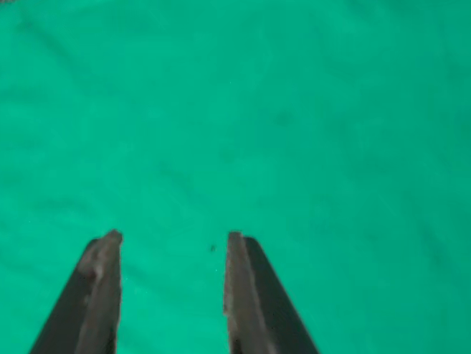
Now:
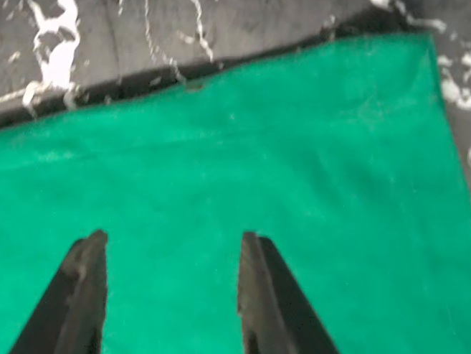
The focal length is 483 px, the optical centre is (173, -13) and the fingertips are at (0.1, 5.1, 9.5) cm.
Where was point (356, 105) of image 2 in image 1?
out of view
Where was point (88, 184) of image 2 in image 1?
[162, 14]
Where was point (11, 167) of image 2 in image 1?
[100, 0]
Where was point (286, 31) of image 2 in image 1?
out of view
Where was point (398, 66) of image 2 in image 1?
out of view
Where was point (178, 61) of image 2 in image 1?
out of view
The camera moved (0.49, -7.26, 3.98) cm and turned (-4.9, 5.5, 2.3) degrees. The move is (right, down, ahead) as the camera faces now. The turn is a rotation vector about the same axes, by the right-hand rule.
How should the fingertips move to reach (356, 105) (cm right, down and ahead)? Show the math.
In image 1: out of view, so can't triangulate
Depth by eye ≈ 14.0 cm
Right of the camera ≈ 5.3 cm
Down from the camera ≈ 3.2 cm
From the fingertips = (right, down, depth) - fingertips = (5.3, 3.2, 14.0) - (0.1, 5.1, 9.5) = (5.2, -1.9, 4.5) cm
Between the fingers? no
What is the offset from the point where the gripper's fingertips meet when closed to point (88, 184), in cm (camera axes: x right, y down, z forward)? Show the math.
In image 1: (162, 14)
Lens distortion: small
Without the rotation = (162, 14) rotated by (4.9, -5.5, -2.3) degrees = (116, -26)
Shift in y = -26 - 184 = -210 px
Pixels from centre = -26 - (-13) = -13 px
Depth = (focal length × move down - pixels from centre × move ahead) / shift = (483 × (-7.26) - (-13) × 3.98) / (-210) = (-3506.58 - (-51.74)) / (-210) = -3454.84 / (-210) = 16.5 cm
Right of the camera ≈ -2.9 cm
Down from the camera ≈ 6.3 cm
From the fingertips = (right, down, depth) - fingertips = (-2.9, 6.3, 16.5) - (0.1, 5.1, 9.5) = (-3.0, 1.2, 7.0) cm
Between the fingers? no
